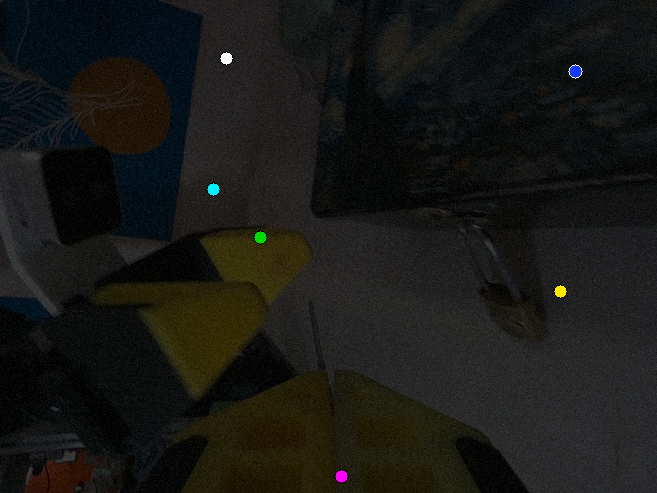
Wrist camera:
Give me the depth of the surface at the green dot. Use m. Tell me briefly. 0.215 m or so.
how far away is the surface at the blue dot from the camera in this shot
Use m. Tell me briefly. Estimated at 0.116 m.
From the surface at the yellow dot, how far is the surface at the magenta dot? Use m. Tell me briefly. Looks like 0.187 m.
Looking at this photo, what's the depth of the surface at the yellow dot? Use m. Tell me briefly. Maybe 0.202 m.
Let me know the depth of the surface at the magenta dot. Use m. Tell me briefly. Roughly 0.056 m from the viewpoint.
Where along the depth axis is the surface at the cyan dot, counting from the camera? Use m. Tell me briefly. Maybe 0.782 m.
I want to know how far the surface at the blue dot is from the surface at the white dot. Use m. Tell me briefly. Straight line: 0.748 m.
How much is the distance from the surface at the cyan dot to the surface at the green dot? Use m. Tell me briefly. Approximately 0.605 m.
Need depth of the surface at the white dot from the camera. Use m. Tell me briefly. It's roughly 0.752 m from the lens.
